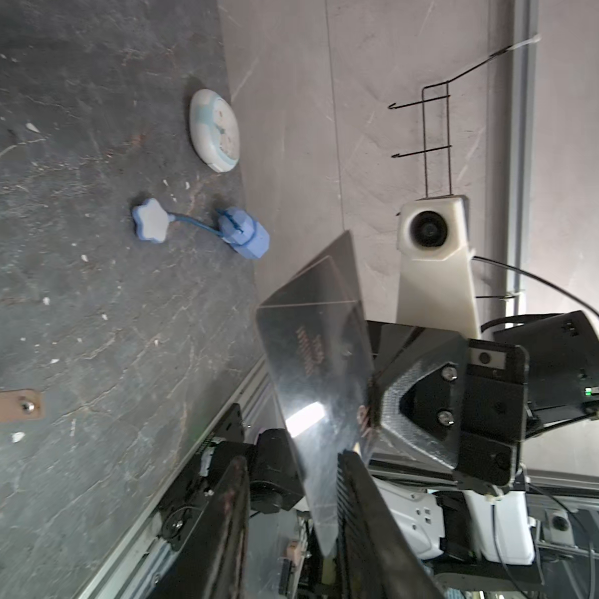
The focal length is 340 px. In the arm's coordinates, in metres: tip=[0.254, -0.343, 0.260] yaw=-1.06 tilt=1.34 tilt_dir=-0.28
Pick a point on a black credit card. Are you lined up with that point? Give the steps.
Black credit card: pixel (315, 373)
Where the gripper would land if lowered vertically: (293, 477)
Error right in the picture: about -0.003 m
Error up in the picture: about 0.026 m
Picture right, in the arm's axes = (cos(yaw), sin(yaw)) = (cos(-1.06), sin(-1.06)) = (0.489, -0.872)
Picture up, in the arm's axes = (-sin(yaw), cos(yaw)) = (0.872, 0.489)
Move = error right * picture right + error up * picture up = -0.003 * (0.489, -0.872) + 0.026 * (0.872, 0.489) = (0.021, 0.015) m
Target = tip + move = (0.254, -0.343) + (0.021, 0.015) = (0.275, -0.328) m
Length of the move = sqrt(0.021^2 + 0.015^2) = 0.026 m
Lined up (within 0.02 m)? 0.026 >= 0.02, so no
